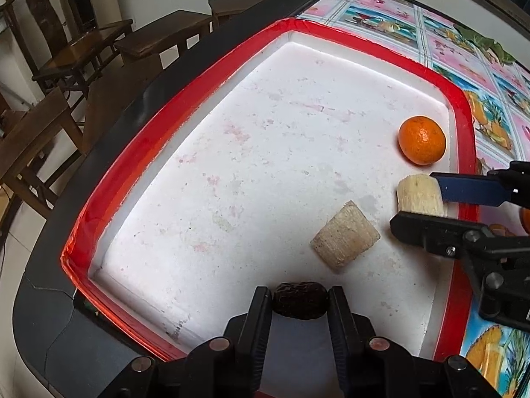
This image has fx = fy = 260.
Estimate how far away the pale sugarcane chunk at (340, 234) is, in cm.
11.9
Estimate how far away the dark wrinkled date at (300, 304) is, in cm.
12.3
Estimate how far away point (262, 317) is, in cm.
9.6
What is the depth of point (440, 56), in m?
0.30
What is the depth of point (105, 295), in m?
0.11
